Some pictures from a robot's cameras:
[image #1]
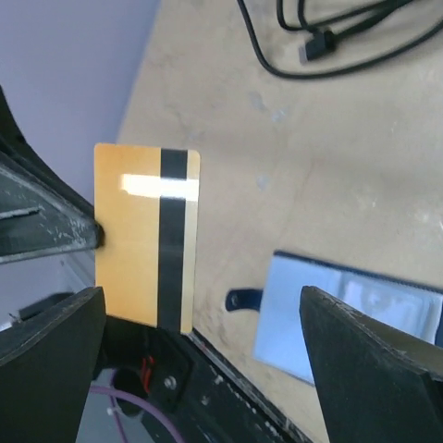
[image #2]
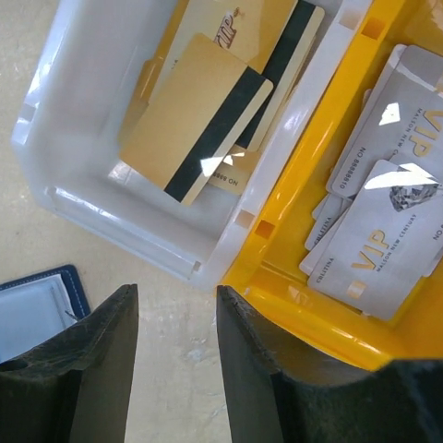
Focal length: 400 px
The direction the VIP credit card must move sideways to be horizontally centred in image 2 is left.
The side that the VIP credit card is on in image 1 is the left.
